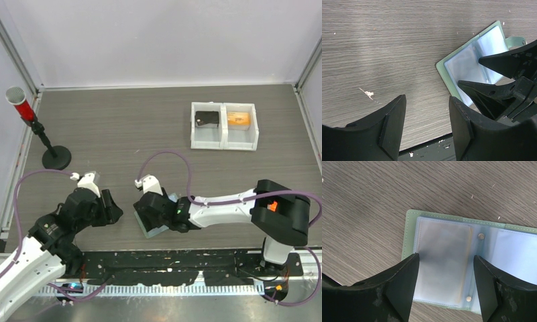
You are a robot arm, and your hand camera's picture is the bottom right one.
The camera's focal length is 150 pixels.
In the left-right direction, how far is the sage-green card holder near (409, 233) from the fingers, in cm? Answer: 3.9 cm to the left
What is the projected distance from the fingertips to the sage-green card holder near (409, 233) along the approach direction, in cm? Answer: about 2.6 cm
